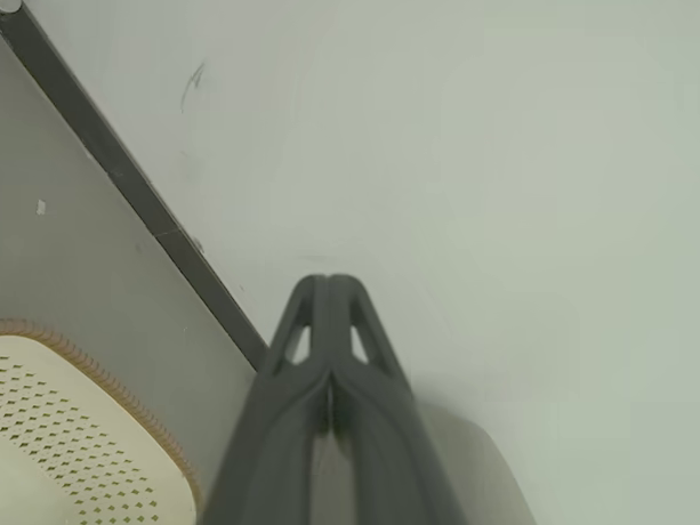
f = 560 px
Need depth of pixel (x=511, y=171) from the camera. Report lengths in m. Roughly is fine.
0.62 m
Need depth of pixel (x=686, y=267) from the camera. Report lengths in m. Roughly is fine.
0.66 m
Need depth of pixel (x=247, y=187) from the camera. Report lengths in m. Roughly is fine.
0.69 m
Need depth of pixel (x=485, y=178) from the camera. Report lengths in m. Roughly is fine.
0.63 m
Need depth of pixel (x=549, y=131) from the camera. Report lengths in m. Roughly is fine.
0.58 m
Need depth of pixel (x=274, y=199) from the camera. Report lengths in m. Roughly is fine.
0.70 m
